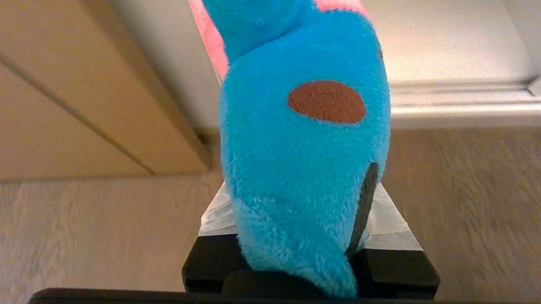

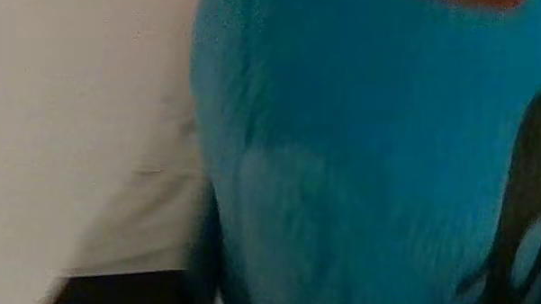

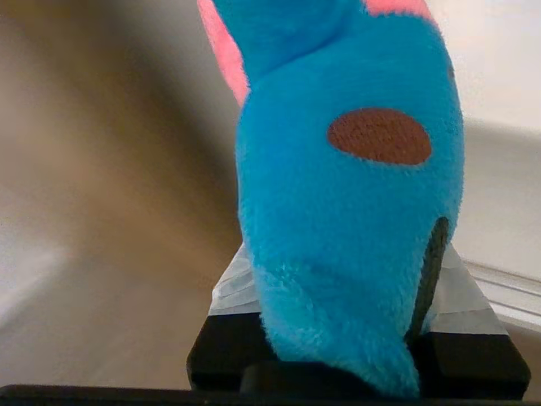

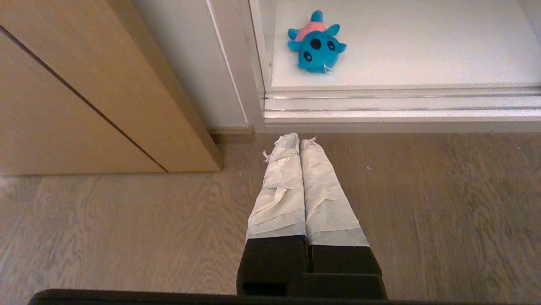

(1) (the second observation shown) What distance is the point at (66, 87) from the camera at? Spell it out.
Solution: one hundred seventy-two millimetres
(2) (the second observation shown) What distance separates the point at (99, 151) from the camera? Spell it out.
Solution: one hundred seventy millimetres
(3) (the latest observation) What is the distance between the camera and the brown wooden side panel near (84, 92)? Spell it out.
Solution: four hundred forty-seven millimetres
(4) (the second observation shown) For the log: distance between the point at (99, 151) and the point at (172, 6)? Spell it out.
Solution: forty-nine millimetres
